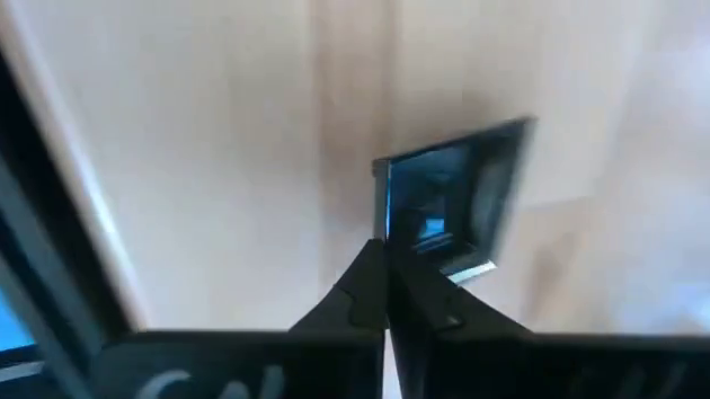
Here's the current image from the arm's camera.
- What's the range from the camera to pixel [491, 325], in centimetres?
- 6.1 cm.
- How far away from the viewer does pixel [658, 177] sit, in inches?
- 6.7 in.
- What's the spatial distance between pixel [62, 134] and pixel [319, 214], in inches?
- 3.1 in.
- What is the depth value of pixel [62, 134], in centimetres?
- 9.5 cm.
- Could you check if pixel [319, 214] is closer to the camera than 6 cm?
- No.
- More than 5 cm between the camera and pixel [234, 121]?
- Yes.
